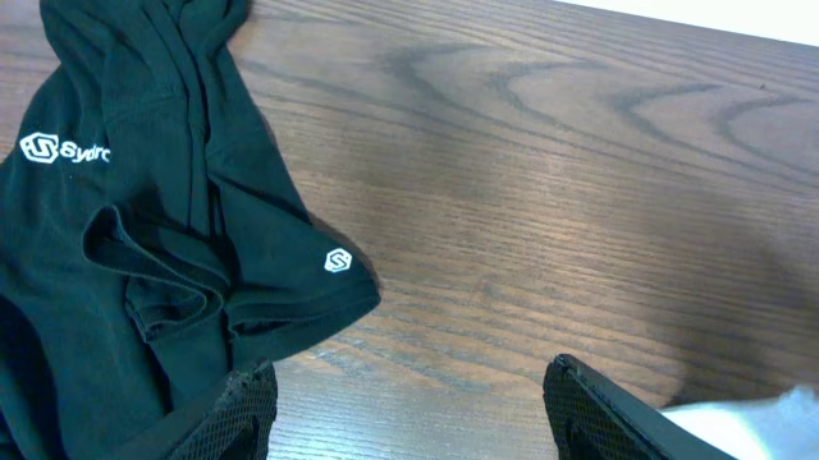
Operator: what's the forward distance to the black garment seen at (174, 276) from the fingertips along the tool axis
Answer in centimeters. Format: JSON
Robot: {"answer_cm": 14.4}
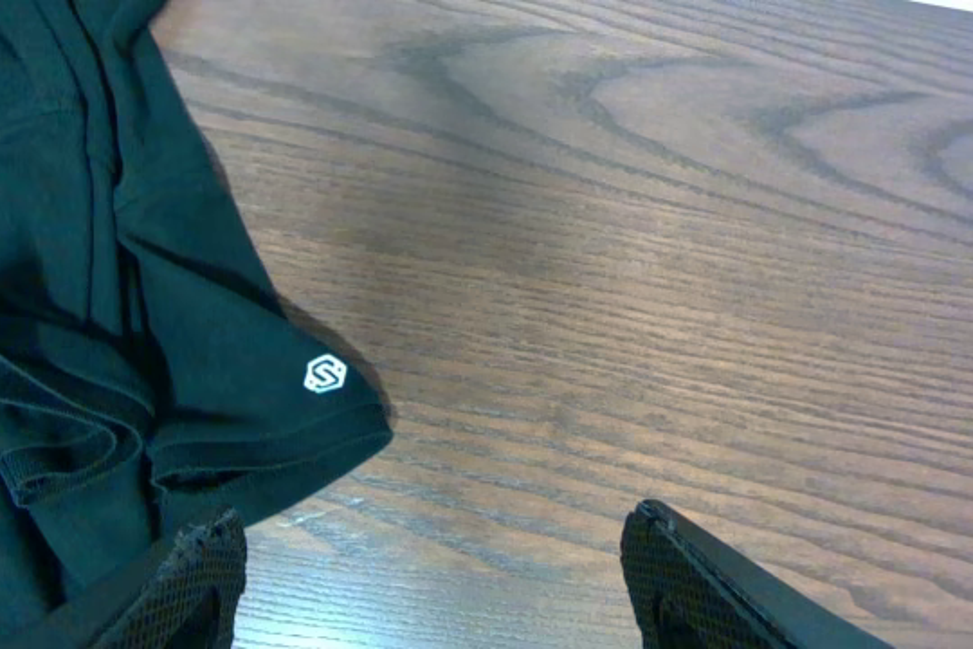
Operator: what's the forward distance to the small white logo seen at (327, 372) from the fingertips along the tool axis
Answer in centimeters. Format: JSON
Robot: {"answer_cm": 15.2}
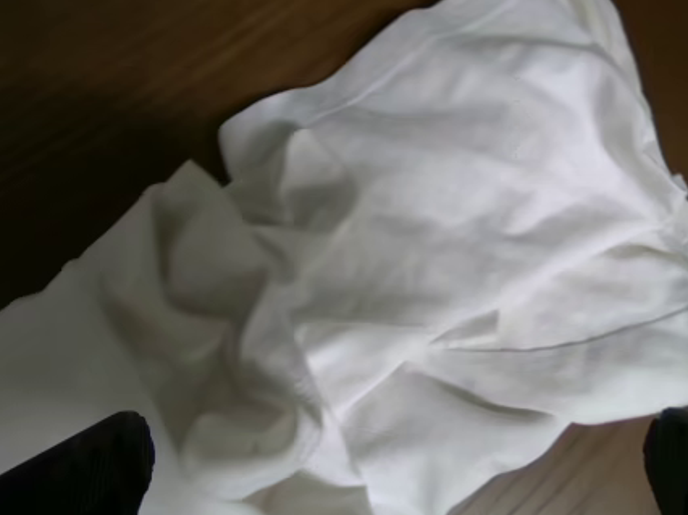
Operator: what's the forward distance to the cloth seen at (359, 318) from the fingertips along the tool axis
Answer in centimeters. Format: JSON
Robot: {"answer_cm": 10.0}
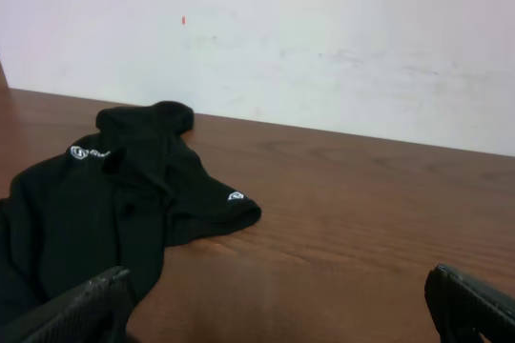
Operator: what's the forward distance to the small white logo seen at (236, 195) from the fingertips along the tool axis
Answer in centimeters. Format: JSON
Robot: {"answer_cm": 25.3}
